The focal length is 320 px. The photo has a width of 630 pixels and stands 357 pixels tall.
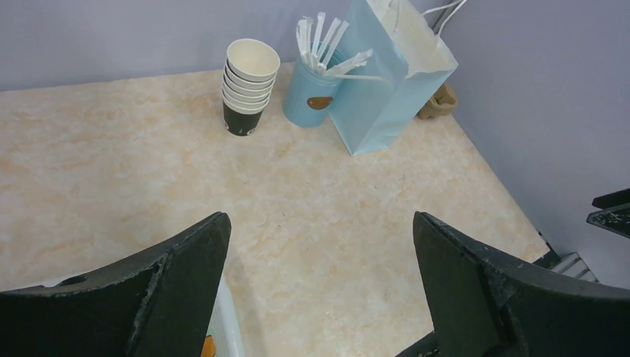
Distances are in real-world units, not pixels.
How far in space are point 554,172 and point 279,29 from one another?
772 mm

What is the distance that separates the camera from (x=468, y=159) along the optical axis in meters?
0.87

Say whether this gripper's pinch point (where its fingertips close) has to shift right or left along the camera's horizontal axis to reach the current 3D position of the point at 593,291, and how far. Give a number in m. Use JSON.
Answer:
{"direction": "right", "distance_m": 0.051}

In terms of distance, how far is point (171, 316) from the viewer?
3.62 inches

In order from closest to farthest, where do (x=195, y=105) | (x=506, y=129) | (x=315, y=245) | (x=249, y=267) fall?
(x=249, y=267) → (x=315, y=245) → (x=195, y=105) → (x=506, y=129)

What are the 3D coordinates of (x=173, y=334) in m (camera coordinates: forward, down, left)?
(0.093, 0.045, 0.043)

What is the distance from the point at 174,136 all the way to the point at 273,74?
0.826 feet

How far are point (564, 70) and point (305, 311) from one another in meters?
0.78

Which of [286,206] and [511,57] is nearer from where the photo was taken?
[286,206]

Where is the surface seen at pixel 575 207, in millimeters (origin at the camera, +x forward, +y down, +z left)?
(789, 71, -634)

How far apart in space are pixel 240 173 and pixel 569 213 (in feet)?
2.67

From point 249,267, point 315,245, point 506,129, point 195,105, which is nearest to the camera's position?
point 249,267

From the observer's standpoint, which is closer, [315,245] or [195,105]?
[315,245]

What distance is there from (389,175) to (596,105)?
475 millimetres

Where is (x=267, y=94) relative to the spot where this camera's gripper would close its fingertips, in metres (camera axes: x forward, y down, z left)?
(0.428, -0.170, 0.096)

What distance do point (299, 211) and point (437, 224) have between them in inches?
20.66

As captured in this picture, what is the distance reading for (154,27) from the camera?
0.61 metres

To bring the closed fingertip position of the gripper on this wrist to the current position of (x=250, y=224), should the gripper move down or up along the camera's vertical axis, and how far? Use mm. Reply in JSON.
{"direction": "down", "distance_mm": 65}

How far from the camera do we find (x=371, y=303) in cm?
59.3

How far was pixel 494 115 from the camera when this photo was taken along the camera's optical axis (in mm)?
903

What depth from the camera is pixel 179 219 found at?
560mm

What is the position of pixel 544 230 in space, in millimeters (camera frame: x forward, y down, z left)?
(867, 143, -613)

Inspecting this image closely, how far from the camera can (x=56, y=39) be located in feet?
1.80

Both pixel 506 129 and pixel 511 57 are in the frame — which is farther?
pixel 506 129

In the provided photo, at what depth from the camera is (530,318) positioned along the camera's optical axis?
0.07 meters

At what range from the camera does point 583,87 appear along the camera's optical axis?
28.01 inches

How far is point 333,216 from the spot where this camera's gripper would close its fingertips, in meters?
0.51
